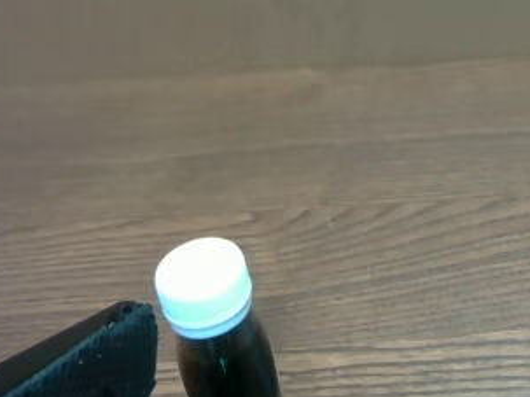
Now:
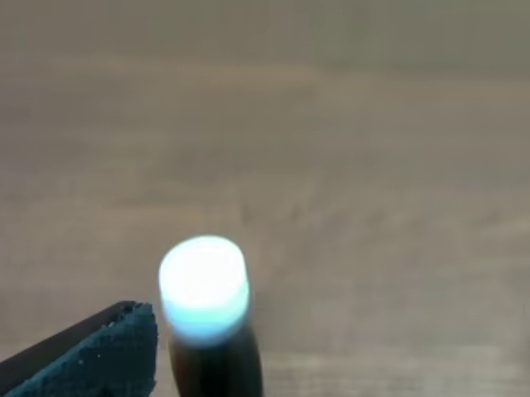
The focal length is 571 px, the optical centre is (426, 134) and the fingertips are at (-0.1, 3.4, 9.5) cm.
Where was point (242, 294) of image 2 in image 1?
[244, 289]
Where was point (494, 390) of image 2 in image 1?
[525, 374]
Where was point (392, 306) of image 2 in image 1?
[413, 296]
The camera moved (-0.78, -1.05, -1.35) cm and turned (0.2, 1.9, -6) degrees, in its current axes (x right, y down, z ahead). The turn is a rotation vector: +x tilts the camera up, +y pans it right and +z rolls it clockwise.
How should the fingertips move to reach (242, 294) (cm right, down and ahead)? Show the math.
In image 1: (244, 289)
Lens distortion: small
With the camera's turn undone = (244, 289) rotated by (-0.2, -1.9, 6) degrees = (207, 272)
Shift in x = 207 − 242 = -35 px
Pixels from centre = 207 − 426 = -219 px
Depth = (focal length × move right − pixels from centre × move ahead) ÷ shift = (571 × (-0.78) − (-219) × (-1.35)) ÷ (-35) = (-445.38 − 295.65) ÷ (-35) = -741.03 ÷ (-35) = 21.2 cm
Right of the camera = (x − centre x) × depth ÷ focal length = (242 − 426) × 21.2 ÷ 571 = -6.8 cm
Down from the camera = (y − centre y) × depth ÷ focal length = (294 − 134) × 21.2 ÷ 571 = 5.9 cm
From the fingertips = (right, down, depth) − fingertips = (-6.8, 5.9, 21.2) − (-0.1, 3.4, 9.5) = (-6.7, 2.5, 11.7) cm
Would closing now pinch that exact spot? no
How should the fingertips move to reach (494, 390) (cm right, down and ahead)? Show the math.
In image 1: (525, 374)
Lens distortion: small, but there's too little parallax to triangulate reliably
Depth ≈ 29.7 cm
Right of the camera = (x − centre x) × depth ÷ focal length = (494 − 426) × 29.7 ÷ 571 = 3.5 cm
Down from the camera = (y − centre y) × depth ÷ focal length = (390 − 134) × 29.7 ÷ 571 = 13.3 cm
From the fingertips = (right, down, depth) − fingertips = (3.5, 13.3, 29.7) − (-0.1, 3.4, 9.5) = (3.6, 9.9, 20.2) cm
Would closing now pinch that exact spot? no
